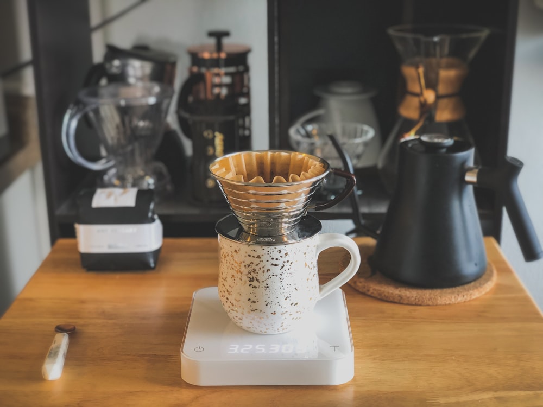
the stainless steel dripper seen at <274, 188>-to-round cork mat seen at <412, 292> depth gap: 6.7 inches
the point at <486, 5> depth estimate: 60.8 inches
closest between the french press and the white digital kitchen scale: the white digital kitchen scale
